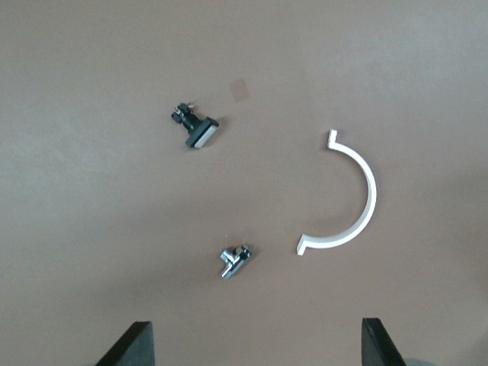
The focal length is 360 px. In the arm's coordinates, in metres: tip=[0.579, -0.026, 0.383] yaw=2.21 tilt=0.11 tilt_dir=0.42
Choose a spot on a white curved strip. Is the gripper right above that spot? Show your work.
White curved strip: pixel (338, 239)
Where the gripper would land: (281, 186)
Gap right in the image ≈ 0.087 m
Gap up in the image ≈ -0.082 m
Image right, in the arm's axes = (cos(yaw), sin(yaw)) = (cos(2.21), sin(2.21)) = (-0.597, 0.803)
Image up, in the arm's axes = (-sin(yaw), cos(yaw)) = (-0.803, -0.597)
Move = gap right * image right + gap up * image up = 0.087 * (-0.597, 0.803) + (-0.082) * (-0.803, -0.597) = (0.014, 0.119) m
New position = tip + move = (0.579, -0.026) + (0.014, 0.119) = (0.593, 0.093) m
Distance to move = sqrt(0.014^2 + 0.119^2) = 0.120 m
Lined up (within 0.02 m)? 0.120 >= 0.02, so no
